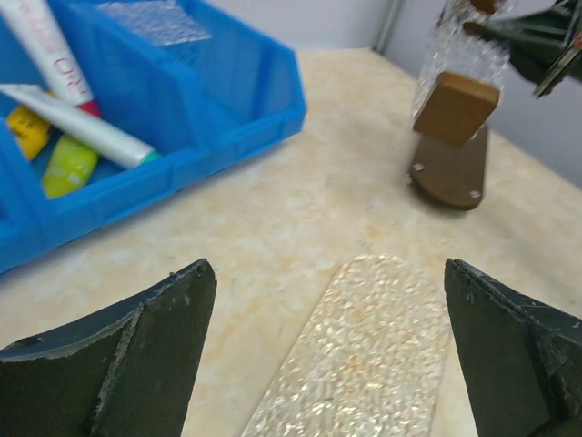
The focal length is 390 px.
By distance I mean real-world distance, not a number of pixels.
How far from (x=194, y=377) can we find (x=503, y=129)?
31.87 inches

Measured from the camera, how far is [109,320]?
9.3 centimetres

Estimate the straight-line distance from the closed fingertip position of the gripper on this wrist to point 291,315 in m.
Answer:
0.190

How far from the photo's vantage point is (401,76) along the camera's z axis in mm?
791

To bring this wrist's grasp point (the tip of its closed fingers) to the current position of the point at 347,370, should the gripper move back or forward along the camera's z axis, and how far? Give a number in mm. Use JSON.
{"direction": "forward", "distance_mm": 153}

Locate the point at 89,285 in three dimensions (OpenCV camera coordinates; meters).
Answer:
(-0.152, 0.051, 0.313)

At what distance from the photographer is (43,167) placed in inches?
15.09

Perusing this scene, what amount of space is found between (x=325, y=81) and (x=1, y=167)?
20.75 inches

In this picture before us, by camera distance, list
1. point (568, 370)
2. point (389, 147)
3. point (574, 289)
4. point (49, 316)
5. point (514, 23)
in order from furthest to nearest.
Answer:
point (389, 147) > point (574, 289) > point (514, 23) > point (49, 316) > point (568, 370)

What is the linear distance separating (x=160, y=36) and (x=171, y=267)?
253mm

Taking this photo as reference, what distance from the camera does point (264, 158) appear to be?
48.0cm

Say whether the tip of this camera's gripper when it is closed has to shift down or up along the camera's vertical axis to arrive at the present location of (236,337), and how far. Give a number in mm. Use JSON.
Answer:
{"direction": "down", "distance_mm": 71}

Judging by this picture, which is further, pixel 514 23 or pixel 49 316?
pixel 514 23

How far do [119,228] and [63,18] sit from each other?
0.745 ft

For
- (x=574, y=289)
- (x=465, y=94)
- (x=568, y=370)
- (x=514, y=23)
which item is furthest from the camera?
(x=574, y=289)

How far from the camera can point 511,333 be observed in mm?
89

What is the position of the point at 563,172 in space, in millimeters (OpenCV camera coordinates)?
(513, -87, 690)

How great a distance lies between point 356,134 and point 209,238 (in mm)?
300

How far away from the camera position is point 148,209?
1.252 ft

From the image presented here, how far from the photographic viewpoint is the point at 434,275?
395 mm

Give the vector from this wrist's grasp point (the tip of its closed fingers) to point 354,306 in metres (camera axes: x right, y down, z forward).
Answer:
(0.042, 0.059, 0.198)

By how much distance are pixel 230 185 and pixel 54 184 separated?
0.521 ft

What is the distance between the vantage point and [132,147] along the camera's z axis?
38.6cm

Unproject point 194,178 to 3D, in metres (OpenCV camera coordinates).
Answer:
(-0.091, -0.038, 0.386)

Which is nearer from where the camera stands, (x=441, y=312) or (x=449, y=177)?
(x=441, y=312)

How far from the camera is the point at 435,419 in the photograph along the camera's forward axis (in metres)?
0.286
